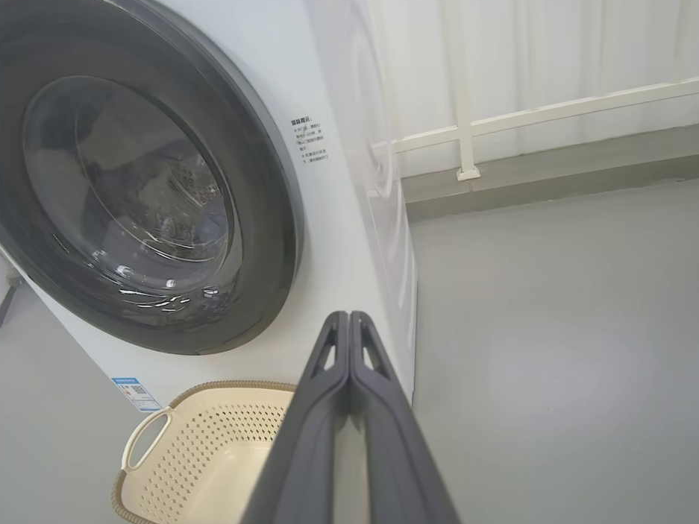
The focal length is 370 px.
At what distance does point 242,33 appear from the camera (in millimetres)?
324

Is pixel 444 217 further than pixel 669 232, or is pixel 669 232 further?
pixel 444 217

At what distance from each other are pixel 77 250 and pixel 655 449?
2.677ft

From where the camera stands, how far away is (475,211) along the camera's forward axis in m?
1.088

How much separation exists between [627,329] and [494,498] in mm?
378

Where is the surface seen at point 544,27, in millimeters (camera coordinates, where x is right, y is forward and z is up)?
(495, 923, 596)

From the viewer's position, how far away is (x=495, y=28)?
937 millimetres

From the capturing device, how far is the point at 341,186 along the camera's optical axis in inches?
15.27

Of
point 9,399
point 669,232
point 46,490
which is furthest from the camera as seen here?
point 9,399

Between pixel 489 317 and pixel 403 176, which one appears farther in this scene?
pixel 403 176

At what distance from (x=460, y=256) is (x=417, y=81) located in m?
0.505

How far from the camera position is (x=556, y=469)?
461 millimetres

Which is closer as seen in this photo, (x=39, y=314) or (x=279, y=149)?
(x=279, y=149)

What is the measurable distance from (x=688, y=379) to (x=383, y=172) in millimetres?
529

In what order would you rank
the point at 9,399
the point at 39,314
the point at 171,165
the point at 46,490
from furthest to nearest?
the point at 39,314 > the point at 9,399 > the point at 46,490 > the point at 171,165

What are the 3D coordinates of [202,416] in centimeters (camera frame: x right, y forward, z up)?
(-24.0, 58.2, -25.2)

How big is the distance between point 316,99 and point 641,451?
569 millimetres

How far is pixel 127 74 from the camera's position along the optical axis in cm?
34.2

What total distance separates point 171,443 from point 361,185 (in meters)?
0.480

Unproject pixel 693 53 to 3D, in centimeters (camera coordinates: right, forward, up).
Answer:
(86.8, 90.3, 52.8)

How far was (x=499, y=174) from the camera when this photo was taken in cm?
109.8

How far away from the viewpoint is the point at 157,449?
520mm

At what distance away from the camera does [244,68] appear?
34.0 cm
